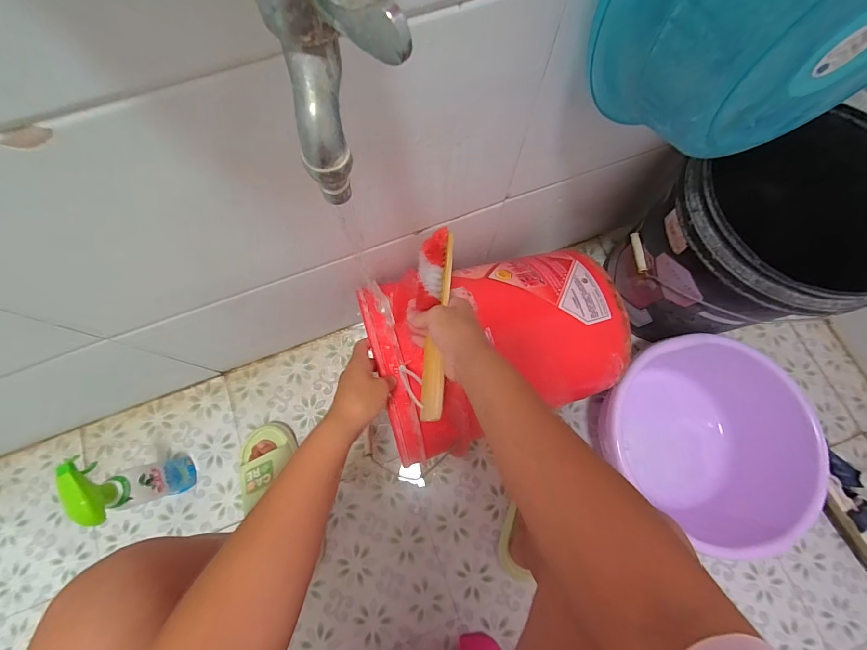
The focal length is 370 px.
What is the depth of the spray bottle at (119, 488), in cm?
62.3
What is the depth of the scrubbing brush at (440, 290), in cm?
39.8
